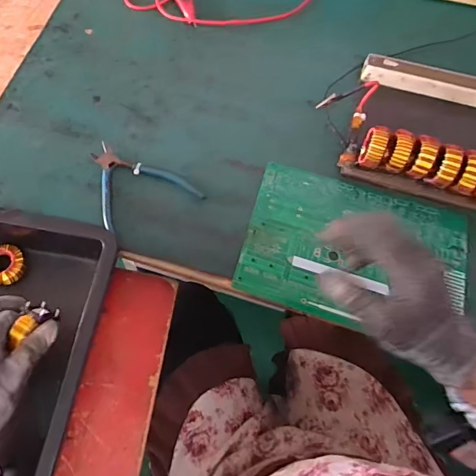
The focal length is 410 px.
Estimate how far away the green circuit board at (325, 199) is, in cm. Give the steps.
Edges: (247, 228), (466, 285)
Actual span ≈ 27.2 cm
Span in pixels = √((466 - 247)² + (285 - 228)²) = 226 px
Distance from the camera = focal length · actual span / span in pixels = 410 · 27.2 / 226 = 49.3 cm
